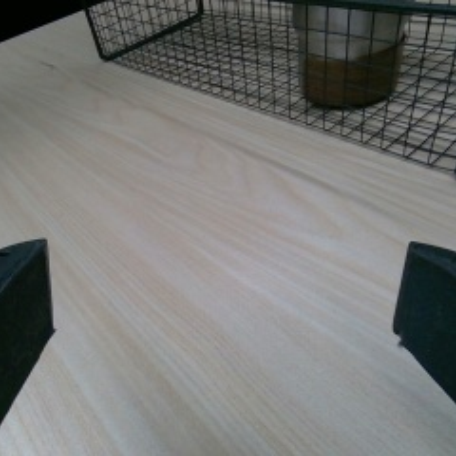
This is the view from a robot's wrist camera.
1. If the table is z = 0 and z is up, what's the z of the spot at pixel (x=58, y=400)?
Its height is 0.0 centimetres.
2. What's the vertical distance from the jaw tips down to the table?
The drop is 6.5 centimetres.
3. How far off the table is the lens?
It's 14.6 centimetres up.
